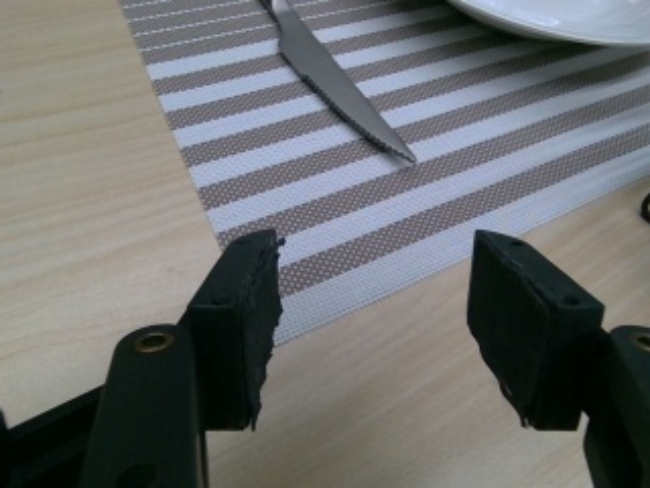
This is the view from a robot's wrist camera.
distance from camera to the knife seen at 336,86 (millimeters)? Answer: About 211 millimeters.
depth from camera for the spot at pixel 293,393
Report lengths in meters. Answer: About 0.140 meters.
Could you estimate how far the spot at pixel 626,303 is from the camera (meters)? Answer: About 0.167 meters.
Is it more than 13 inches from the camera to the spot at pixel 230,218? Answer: No.
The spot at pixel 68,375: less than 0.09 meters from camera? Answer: No.
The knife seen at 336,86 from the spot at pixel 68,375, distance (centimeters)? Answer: About 16.1 centimeters.
